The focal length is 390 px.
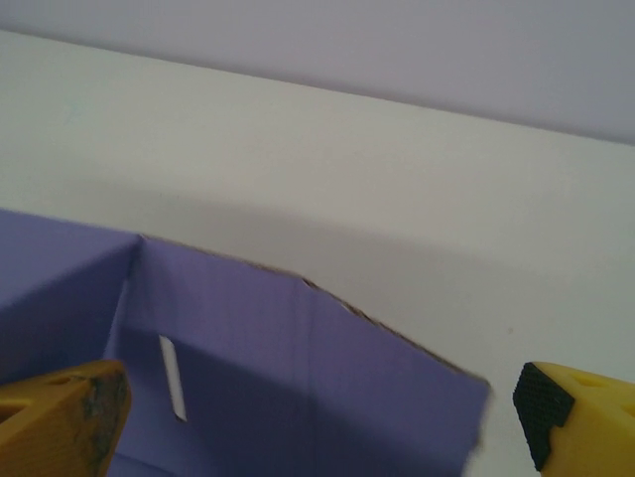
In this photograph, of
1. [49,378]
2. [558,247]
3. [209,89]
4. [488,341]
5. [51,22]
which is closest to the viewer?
[49,378]

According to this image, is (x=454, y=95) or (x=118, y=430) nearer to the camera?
(x=118, y=430)

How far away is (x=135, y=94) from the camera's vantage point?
18.77 inches

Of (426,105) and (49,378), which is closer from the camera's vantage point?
(49,378)

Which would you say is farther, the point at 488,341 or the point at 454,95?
the point at 454,95

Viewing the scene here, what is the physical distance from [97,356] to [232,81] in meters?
0.449

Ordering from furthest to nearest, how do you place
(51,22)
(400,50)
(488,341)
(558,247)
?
(51,22), (400,50), (558,247), (488,341)

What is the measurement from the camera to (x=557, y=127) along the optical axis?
1.480 ft

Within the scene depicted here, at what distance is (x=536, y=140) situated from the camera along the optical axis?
436mm

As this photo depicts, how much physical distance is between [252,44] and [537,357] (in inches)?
17.85

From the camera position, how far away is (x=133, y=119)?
1.468 feet

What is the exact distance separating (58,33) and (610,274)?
734mm

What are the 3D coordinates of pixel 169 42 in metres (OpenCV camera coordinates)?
(-0.199, -0.259, 0.509)

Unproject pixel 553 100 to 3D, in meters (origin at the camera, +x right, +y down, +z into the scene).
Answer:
(0.261, -0.153, 0.428)

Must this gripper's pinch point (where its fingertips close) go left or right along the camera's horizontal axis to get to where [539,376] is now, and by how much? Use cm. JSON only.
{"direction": "right", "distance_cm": 4.8}

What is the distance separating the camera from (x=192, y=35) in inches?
19.32

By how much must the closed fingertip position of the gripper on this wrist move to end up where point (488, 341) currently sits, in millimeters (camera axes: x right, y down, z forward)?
(126, 42, 197)

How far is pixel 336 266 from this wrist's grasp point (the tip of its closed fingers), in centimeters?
23.6

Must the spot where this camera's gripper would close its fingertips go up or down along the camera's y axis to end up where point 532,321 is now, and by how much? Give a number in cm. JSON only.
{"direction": "down", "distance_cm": 3.0}

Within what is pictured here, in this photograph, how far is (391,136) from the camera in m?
0.435

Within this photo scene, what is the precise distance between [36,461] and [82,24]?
626 millimetres

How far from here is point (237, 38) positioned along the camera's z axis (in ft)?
1.566

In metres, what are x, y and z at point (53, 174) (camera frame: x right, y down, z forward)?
(-0.271, -0.064, 0.390)

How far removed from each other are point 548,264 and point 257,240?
254 millimetres

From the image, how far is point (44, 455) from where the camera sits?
0.225 ft

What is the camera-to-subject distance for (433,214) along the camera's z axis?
36.6 centimetres

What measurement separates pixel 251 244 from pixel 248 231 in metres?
0.016
